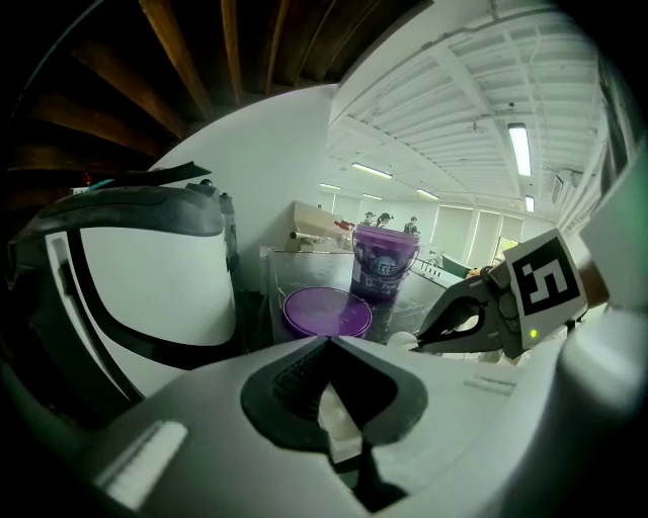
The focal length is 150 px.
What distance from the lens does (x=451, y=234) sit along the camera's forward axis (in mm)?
4316

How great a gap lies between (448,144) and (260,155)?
2.780 metres

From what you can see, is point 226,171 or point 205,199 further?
point 226,171

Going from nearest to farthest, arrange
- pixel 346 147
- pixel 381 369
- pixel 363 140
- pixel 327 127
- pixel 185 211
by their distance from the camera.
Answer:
pixel 381 369, pixel 185 211, pixel 327 127, pixel 363 140, pixel 346 147

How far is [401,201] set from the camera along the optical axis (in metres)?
5.268

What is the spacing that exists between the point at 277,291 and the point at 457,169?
4111 millimetres

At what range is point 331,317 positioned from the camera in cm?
25.6

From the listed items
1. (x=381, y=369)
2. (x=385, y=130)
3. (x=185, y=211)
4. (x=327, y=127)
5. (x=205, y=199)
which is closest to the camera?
(x=381, y=369)

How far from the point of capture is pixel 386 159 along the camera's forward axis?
2937 millimetres

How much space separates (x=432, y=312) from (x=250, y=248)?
154.6 centimetres

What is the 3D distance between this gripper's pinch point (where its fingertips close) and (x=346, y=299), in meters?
0.212

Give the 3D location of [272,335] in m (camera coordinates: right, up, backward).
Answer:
(-0.078, -0.112, -0.209)

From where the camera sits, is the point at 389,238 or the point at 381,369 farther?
the point at 389,238

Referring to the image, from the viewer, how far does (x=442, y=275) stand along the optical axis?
8.177 ft

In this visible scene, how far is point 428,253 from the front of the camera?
4.909m

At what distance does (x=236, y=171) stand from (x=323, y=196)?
464.7cm

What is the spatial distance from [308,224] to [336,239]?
0.443 m

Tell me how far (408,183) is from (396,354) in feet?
17.579

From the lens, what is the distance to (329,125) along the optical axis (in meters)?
1.823

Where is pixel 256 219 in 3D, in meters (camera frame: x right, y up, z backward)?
(-0.652, 0.397, -1.360)

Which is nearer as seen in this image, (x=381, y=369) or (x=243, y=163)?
(x=381, y=369)

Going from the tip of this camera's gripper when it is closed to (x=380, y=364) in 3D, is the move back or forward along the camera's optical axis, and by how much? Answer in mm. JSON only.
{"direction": "back", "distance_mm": 48}

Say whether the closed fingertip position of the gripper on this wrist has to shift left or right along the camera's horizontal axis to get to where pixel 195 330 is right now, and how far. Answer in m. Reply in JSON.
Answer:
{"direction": "left", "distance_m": 0.297}

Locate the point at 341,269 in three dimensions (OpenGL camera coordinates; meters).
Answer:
(0.057, -0.031, -0.522)

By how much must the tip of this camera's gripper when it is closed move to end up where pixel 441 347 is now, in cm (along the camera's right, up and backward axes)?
(13.2, -5.1, -3.2)

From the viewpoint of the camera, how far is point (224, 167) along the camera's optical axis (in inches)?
41.94

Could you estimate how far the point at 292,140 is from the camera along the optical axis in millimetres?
1206
